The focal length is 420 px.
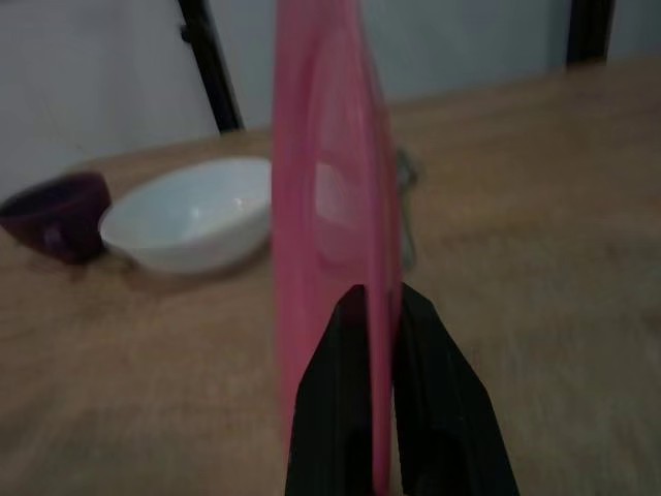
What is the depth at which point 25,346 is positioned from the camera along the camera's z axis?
0.282 metres

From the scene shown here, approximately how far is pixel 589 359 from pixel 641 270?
7.8cm

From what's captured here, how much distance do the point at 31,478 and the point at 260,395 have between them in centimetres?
11.0

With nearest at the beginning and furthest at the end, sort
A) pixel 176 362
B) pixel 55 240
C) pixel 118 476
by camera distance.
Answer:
pixel 118 476 → pixel 176 362 → pixel 55 240

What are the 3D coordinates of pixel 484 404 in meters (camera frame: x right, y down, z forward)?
(0.025, 0.027, 0.068)

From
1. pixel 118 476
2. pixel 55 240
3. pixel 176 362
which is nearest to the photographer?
pixel 118 476

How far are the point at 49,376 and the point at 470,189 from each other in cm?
32.8

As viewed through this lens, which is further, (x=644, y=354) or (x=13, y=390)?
(x=13, y=390)

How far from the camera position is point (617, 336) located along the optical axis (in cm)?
20.0

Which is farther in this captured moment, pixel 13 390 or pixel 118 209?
pixel 118 209

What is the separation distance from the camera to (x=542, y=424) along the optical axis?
0.171 meters

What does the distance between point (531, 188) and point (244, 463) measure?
28.3 centimetres

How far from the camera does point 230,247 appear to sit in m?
0.291

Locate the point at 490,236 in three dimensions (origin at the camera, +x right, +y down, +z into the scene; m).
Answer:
(0.109, -0.004, 0.287)

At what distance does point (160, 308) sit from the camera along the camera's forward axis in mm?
291

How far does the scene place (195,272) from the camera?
0.295 m

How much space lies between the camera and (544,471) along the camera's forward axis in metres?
0.157

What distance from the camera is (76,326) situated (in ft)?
0.957

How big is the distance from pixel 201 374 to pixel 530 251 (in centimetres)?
21.2

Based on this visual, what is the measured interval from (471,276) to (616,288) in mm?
75

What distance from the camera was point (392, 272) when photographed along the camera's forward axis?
0.084 m

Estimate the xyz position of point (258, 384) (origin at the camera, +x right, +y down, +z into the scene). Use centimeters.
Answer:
(-3.8, 7.4, 21.7)

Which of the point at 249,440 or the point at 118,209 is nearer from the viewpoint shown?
the point at 249,440
